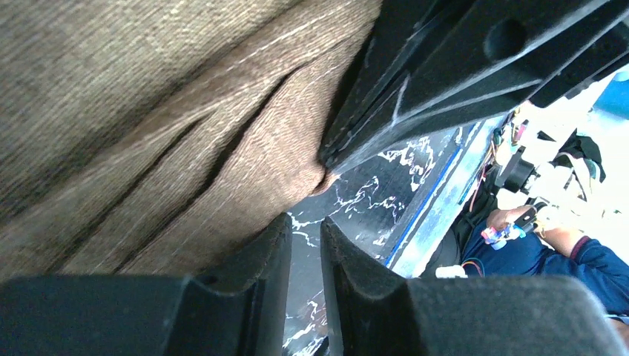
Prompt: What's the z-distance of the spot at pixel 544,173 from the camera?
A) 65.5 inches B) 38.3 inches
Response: B) 38.3 inches

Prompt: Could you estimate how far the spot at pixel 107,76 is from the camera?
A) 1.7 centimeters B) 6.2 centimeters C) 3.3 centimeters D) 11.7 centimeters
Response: B) 6.2 centimeters

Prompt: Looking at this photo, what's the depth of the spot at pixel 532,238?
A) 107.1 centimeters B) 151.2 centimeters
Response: A) 107.1 centimeters

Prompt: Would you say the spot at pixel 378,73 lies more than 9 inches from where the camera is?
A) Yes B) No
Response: B) No

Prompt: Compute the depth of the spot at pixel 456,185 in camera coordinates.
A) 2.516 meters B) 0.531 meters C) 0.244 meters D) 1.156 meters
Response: B) 0.531 meters

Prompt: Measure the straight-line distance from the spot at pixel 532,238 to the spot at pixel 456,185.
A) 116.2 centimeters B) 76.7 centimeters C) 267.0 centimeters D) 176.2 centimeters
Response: B) 76.7 centimeters

